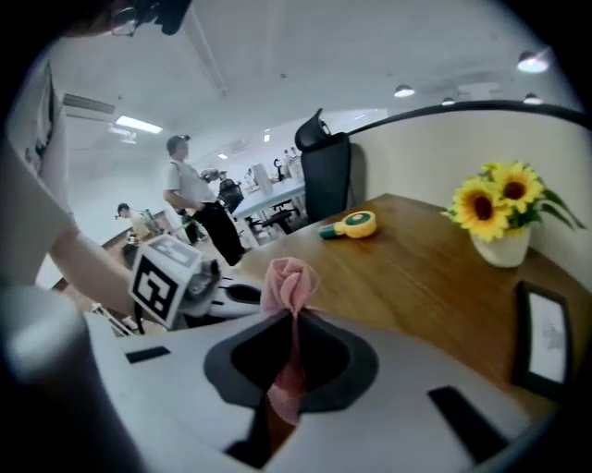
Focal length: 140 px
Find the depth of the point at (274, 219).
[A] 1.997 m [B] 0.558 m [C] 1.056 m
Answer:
[C] 1.056 m
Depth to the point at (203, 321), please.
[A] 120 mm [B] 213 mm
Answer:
[A] 120 mm
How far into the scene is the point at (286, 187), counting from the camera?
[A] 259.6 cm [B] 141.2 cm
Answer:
[B] 141.2 cm
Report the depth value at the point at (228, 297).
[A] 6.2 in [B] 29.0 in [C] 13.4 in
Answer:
[A] 6.2 in
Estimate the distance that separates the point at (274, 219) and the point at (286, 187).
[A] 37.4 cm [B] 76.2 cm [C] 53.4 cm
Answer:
[C] 53.4 cm
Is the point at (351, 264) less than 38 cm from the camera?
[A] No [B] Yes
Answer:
[B] Yes
